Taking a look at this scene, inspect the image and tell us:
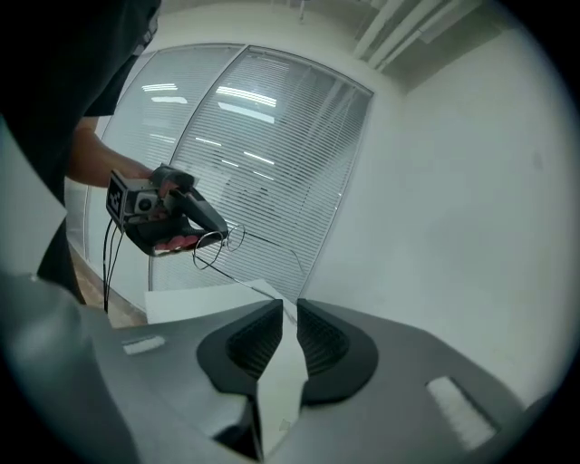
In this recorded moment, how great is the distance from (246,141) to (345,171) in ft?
1.967

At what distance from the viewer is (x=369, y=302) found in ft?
1.837

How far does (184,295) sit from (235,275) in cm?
34.0

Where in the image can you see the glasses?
[235, 237]

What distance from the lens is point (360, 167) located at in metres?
0.703

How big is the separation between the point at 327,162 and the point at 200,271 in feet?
3.265

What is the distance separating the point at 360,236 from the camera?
65.6cm

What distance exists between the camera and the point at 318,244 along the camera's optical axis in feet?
2.599

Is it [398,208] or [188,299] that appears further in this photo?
[398,208]

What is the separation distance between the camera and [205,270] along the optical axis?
73.0 centimetres

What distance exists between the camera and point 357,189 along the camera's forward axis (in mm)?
700

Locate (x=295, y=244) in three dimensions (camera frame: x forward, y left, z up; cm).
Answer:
(77.5, -3.5, -7.8)

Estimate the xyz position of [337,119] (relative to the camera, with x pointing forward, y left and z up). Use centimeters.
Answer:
(68.9, -29.9, 69.7)

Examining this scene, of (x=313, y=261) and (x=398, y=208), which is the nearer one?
(x=398, y=208)

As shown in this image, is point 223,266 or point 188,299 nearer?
point 188,299

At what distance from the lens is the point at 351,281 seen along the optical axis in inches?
25.29

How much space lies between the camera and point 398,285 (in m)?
0.485

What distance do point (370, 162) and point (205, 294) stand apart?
41.58 inches
